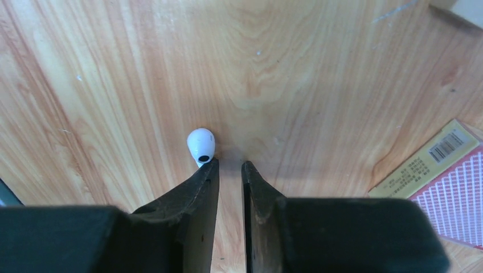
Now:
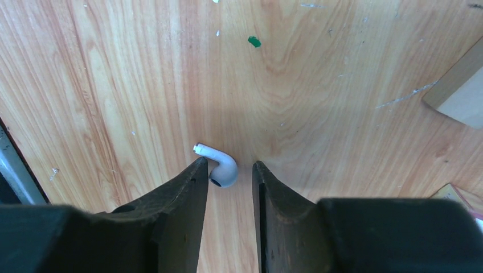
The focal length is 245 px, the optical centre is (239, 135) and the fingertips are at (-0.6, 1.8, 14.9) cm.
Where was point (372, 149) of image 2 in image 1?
[368, 80]
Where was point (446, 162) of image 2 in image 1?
[453, 92]
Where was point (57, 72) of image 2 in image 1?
out of view
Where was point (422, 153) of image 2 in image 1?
[425, 82]
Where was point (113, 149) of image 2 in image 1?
[59, 102]
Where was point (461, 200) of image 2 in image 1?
[469, 134]
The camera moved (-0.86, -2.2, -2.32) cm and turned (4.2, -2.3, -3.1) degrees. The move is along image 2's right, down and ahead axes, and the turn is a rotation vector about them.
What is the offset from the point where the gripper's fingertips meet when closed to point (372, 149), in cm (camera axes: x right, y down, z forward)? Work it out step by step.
In image 1: (368, 80)
Lens distortion: small
Without the rotation = (368, 80) rotated by (-4.2, 2.3, 3.1) degrees = (381, 105)
Disparity in y = 105 − 149 = -44 px
Pixels from centre = 105 − 135 = -30 px
Depth = (focal length × move down − pixels from centre × move ahead) / disparity = (245 × (-2.2) − (-30) × (-2.32)) / (-44) = (-539 − 69.6) / (-44) = -608.6 / (-44) = 13.8 cm
Right of the camera = (x − centre x) × depth / focal length = (372 − 239) × 13.8 / 245 = 7.5 cm
Down from the camera = (y − centre y) × depth / focal length = (149 − 135) × 13.8 / 245 = 0.8 cm
From the fingertips = (right, down, depth) − fingertips = (7.5, 0.8, 13.8) − (-0.6, 1.8, 14.9) = (8.1, -1.0, -1.1) cm
Would the fingertips close on that exact spot? no
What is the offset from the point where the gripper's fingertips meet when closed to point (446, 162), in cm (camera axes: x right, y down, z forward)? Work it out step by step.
In image 1: (453, 92)
Lens distortion: small
Without the rotation = (453, 92) rotated by (-4.2, 2.3, 3.1) degrees = (471, 121)
Disparity in y = 121 − 162 = -41 px
Pixels from centre = 121 − 135 = -14 px
Depth = (focal length × move down − pixels from centre × move ahead) / disparity = (245 × (-2.2) − (-14) × (-2.32)) / (-41) = (-539 − 32.48) / (-41) = -571.48 / (-41) = 13.9 cm
Right of the camera ≈ 11.9 cm
Down from the camera ≈ 1.6 cm
From the fingertips = (right, down, depth) − fingertips = (11.9, 1.6, 13.9) − (-0.6, 1.8, 14.9) = (12.5, -0.2, -1.0) cm
Would the fingertips close on that exact spot? no
